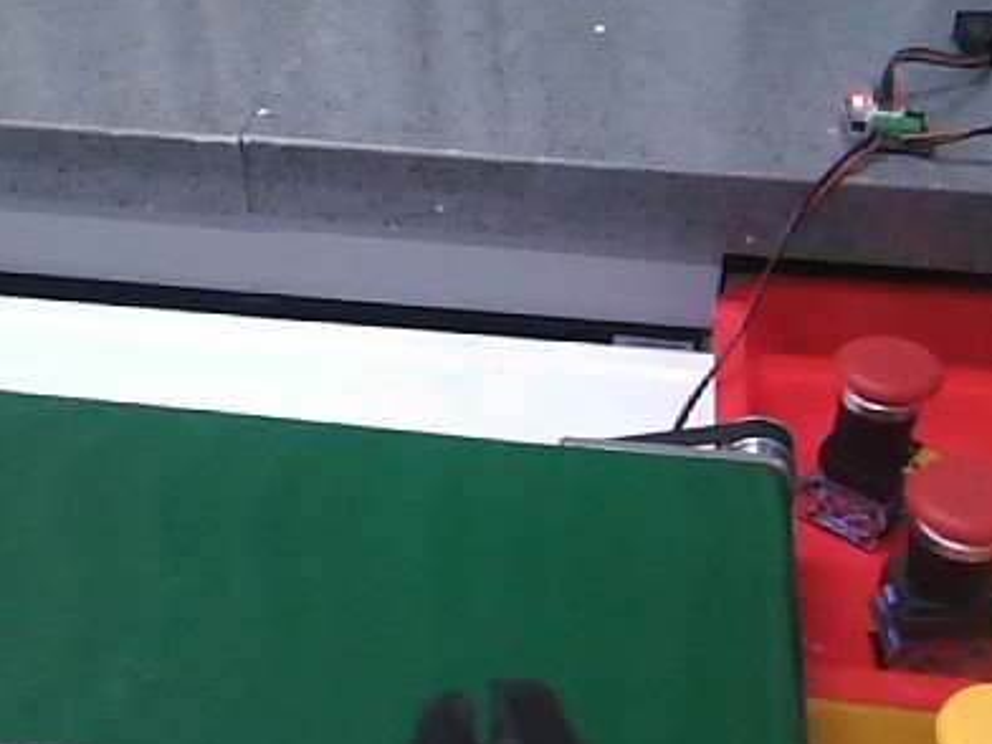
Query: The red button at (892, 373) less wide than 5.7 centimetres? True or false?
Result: True.
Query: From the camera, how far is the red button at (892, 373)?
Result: Depth: 17.4 inches.
